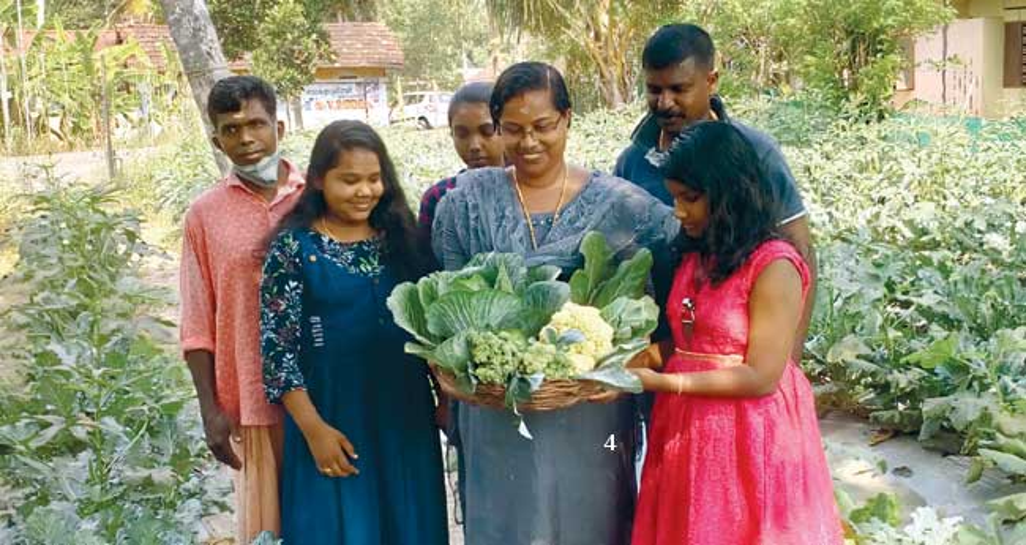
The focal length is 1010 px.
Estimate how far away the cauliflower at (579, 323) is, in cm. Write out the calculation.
Opposite edges: (563, 305), (600, 361)
True span ≈ 13.5 cm
Span in pixels = √((600 - 563)² + (361 - 305)²) = 67 px
Depth = focal length × true span / span in pixels = 1010 × 13.5 / 67 = 203.5 cm
